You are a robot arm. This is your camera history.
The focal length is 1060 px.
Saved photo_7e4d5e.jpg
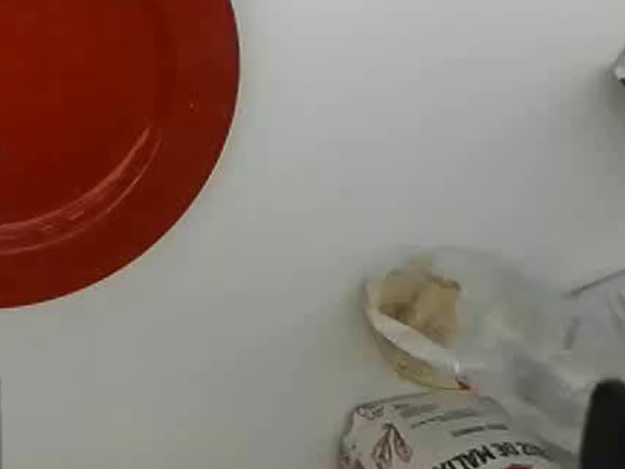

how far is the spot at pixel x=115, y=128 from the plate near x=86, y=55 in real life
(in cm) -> 5
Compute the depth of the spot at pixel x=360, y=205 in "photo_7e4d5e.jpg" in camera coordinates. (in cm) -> 69
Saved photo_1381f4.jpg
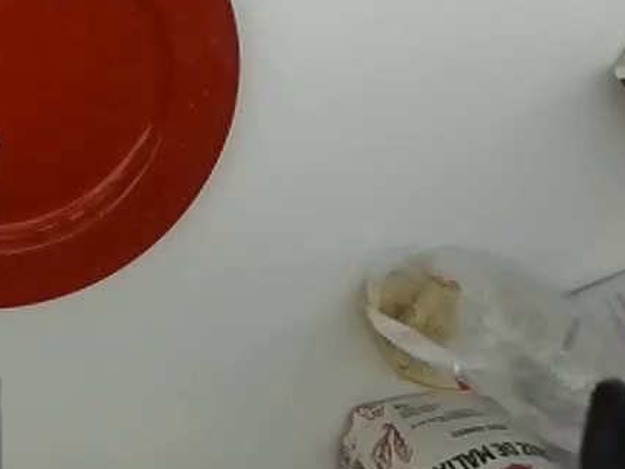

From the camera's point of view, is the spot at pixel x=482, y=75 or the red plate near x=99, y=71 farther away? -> spot at pixel x=482, y=75
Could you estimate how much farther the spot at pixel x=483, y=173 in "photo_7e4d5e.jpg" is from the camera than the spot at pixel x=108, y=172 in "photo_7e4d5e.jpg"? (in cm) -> 11
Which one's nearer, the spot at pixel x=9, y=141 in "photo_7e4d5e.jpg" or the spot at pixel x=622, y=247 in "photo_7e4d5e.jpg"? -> spot at pixel x=9, y=141 in "photo_7e4d5e.jpg"
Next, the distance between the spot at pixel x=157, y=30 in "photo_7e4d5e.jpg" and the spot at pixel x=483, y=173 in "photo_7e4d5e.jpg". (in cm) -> 24
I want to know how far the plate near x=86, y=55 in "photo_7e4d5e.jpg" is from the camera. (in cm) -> 56
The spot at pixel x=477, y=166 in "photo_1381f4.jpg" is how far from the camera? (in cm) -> 71
